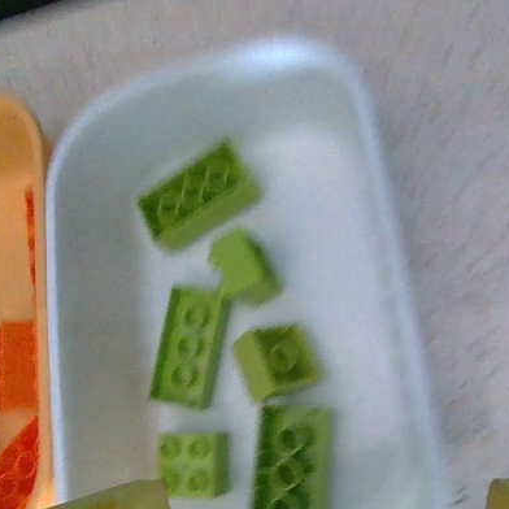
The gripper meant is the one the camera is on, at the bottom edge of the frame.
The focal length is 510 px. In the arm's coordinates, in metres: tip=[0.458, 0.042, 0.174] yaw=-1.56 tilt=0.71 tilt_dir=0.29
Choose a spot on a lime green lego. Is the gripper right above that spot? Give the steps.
Lime green lego: at (214, 188)
Where the gripper would land: (404, 459)
Error right in the image ≈ -0.092 m
Error up in the image ≈ 0.143 m
Image right, in the arm's axes = (cos(yaw), sin(yaw)) = (cos(-1.56), sin(-1.56)) = (0.011, -1.000)
Image up, in the arm's axes = (-sin(yaw), cos(yaw)) = (1.000, 0.011)
Move = error right × image right + error up × image up = -0.092 × (0.011, -1.000) + 0.143 × (1.000, 0.011) = (0.142, 0.094) m
Target = tip + move = (0.458, 0.042) + (0.142, 0.094) = (0.600, 0.136) m
Distance to move = √(0.142² + 0.094²) = 0.170 m
Lined up (within 0.02 m)? 0.170 ≥ 0.02, so no
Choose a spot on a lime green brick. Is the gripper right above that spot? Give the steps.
Lime green brick: at (248, 278)
Where the gripper would land: (404, 459)
Error right in the image ≈ -0.068 m
Error up in the image ≈ 0.087 m
Image right, in the arm's axes = (cos(yaw), sin(yaw)) = (cos(-1.56), sin(-1.56)) = (0.011, -1.000)
Image up, in the arm's axes = (-sin(yaw), cos(yaw)) = (1.000, 0.011)
Move = error right × image right + error up × image up = -0.068 × (0.011, -1.000) + 0.087 × (1.000, 0.011) = (0.086, 0.069) m
Target = tip + move = (0.458, 0.042) + (0.086, 0.069) = (0.544, 0.111) m
Distance to move = √(0.086² + 0.069²) = 0.110 m
Lined up (within 0.02 m)? 0.110 ≥ 0.02, so no
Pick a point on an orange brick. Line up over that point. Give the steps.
Orange brick: at (14, 336)
Where the gripper would land: (404, 459)
Error right in the image ≈ -0.210 m
Error up in the image ≈ 0.067 m
Image right, in the arm's axes = (cos(yaw), sin(yaw)) = (cos(-1.56), sin(-1.56)) = (0.011, -1.000)
Image up, in the arm's axes = (-sin(yaw), cos(yaw)) = (1.000, 0.011)
Move = error right × image right + error up × image up = -0.210 × (0.011, -1.000) + 0.067 × (1.000, 0.011) = (0.065, 0.211) m
Target = tip + move = (0.458, 0.042) + (0.065, 0.211) = (0.523, 0.253) m
Distance to move = √(0.065² + 0.211²) = 0.221 m
Lined up already (within 0.02 m)? 0.221 ≥ 0.02, so no
